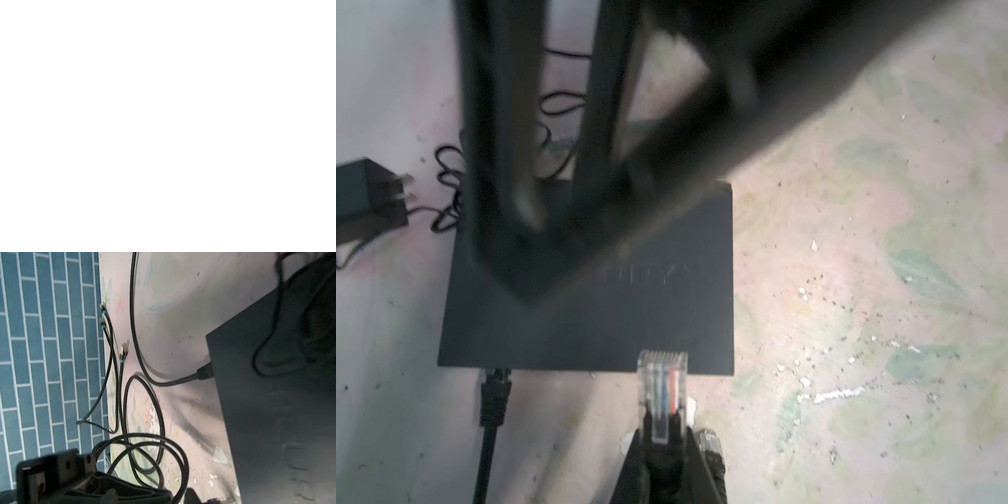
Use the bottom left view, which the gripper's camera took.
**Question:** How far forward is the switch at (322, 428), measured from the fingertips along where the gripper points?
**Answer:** 22 millimetres in the pointing direction.

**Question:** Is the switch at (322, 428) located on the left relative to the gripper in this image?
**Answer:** no

